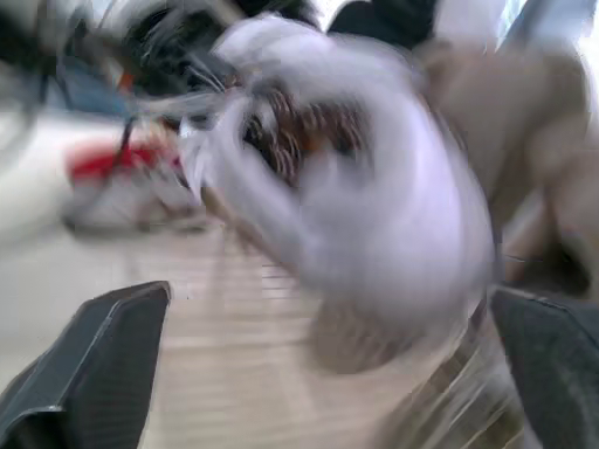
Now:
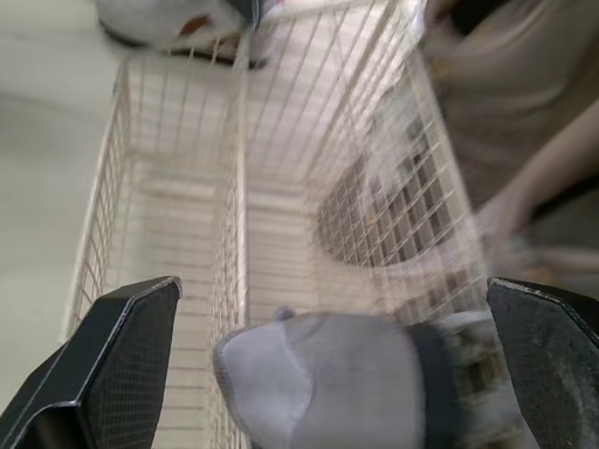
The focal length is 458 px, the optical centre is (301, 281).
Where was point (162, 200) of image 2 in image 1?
[179, 361]
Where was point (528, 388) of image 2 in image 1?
on the gripper
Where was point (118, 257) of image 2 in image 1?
[160, 422]
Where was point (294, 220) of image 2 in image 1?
[295, 347]
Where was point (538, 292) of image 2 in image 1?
on the gripper
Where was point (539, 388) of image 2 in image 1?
on the gripper
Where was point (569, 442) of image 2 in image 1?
on the gripper
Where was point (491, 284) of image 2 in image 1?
on the gripper
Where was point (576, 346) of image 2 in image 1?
on the gripper
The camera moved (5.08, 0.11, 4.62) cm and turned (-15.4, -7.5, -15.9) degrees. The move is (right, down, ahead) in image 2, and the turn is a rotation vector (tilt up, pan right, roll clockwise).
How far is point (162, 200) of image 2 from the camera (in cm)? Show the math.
Match in image 1: (179, 361)
Lens distortion: small
Corrected for the turn = (179, 361) rotated by (15.4, 7.5, 15.9) degrees = (241, 211)
Parallax in x = 241 - 162 = 79 px
Pixels from centre = 241 - 301 = -60 px
Depth = (focal length * move right - pixels from centre * move ahead) / parallax = (458 * 5.08 - (-60) * 4.62) / 79 = (2326.64 - (-277.2)) / 79 = 2603.84 / 79 = 33.0 cm
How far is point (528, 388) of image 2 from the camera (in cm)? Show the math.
Match in image 1: it moves with the camera, so can't triangulate
Estimated depth ~ 8.4 cm
